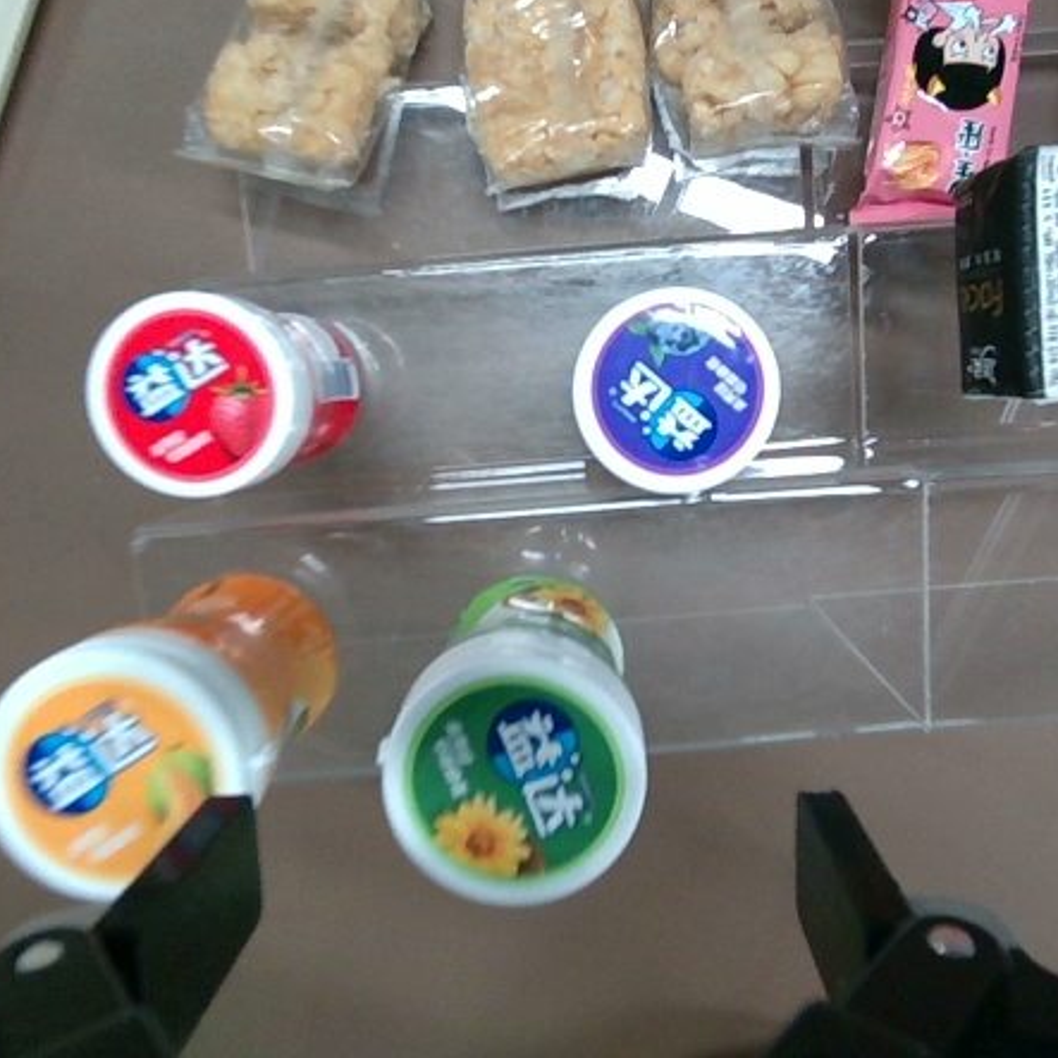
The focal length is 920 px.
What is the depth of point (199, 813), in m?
0.128
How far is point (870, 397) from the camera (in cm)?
41.0
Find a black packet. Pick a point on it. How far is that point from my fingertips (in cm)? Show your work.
Where the fingertips would meet: at (535, 802), depth ≈ 15.5 cm
Black packet: at (1030, 211), depth ≈ 26.5 cm
Forward = object depth − fingertip depth = 26.5 − 15.5 = 11.0 cm
Right of the fingertips ≈ 13.6 cm
Down from the fingertips ≈ -13.3 cm
Straight-line distance = √(forward² + right² + down²) = √(11.0² + 13.6² + (-13.3)²) = 22.0 cm
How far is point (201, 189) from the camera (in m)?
0.400
